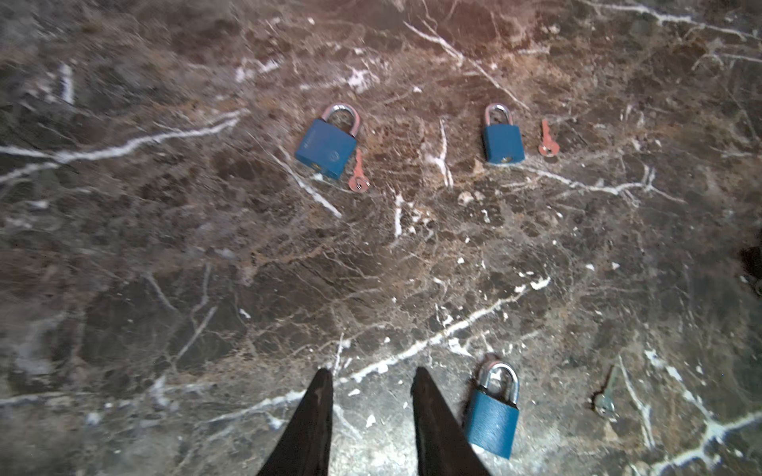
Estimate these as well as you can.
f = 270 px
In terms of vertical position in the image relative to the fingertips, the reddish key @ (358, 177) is further up.
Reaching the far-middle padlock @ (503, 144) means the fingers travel 14cm right, 4cm up and 21cm forward.
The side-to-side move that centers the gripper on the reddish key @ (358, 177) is 1cm left.
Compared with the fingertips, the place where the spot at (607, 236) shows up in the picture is higher.
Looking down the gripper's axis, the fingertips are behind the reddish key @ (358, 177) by 19cm.
